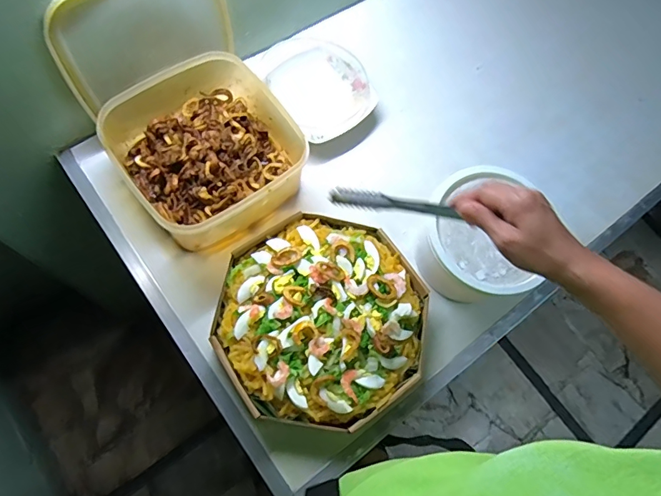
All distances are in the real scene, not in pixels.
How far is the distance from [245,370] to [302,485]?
5.81 inches

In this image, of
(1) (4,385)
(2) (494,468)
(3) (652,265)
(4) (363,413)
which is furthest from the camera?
(3) (652,265)

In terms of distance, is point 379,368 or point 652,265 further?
point 652,265

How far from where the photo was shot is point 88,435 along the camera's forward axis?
1.132 m

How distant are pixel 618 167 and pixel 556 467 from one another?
2.176 feet

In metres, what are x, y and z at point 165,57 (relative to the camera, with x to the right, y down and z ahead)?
(-0.214, -0.247, 0.587)

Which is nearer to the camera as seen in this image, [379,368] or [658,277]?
[379,368]

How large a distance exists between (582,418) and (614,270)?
3.573ft

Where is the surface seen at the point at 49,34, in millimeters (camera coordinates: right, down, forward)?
(-299, -227, 481)

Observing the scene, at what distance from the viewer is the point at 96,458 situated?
112.3 centimetres

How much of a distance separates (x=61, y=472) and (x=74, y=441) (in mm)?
78

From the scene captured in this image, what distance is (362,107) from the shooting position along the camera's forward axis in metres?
0.689

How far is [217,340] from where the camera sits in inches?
20.70

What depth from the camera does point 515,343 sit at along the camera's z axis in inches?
53.05

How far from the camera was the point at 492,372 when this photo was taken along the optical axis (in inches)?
50.96

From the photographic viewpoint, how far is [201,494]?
3.796 ft

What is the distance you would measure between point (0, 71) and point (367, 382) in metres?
0.547

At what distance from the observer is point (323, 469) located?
0.527 m

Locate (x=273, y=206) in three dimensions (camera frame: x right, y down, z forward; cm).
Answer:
(-7.9, -5.8, 63.6)

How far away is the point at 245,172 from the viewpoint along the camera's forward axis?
24.50 inches

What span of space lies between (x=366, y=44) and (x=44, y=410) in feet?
3.854

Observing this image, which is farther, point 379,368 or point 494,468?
point 379,368

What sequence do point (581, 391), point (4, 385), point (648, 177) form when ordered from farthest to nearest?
point (581, 391) → point (4, 385) → point (648, 177)
